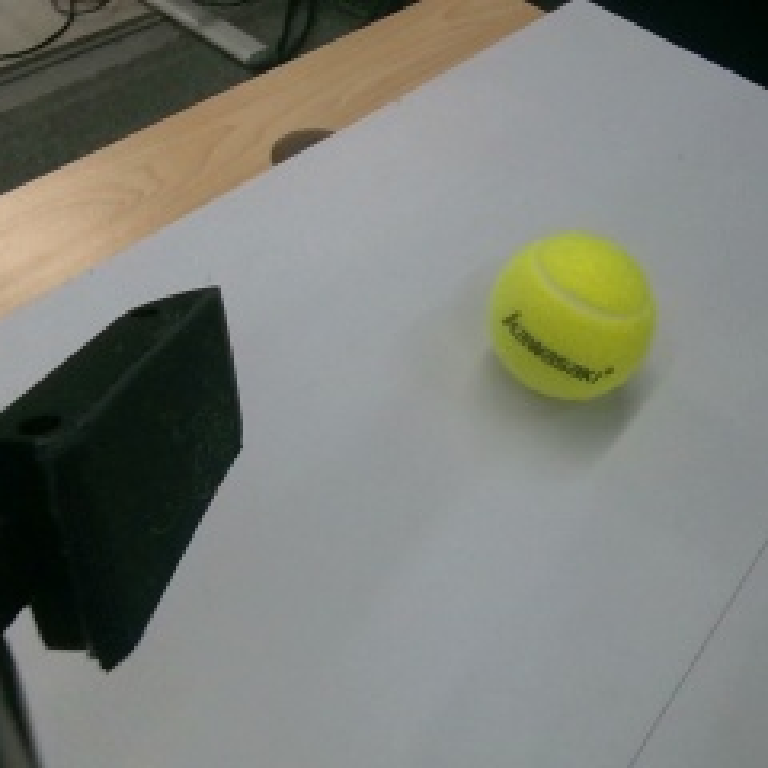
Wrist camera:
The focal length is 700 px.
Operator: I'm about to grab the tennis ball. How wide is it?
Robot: Close to 6.2 centimeters.
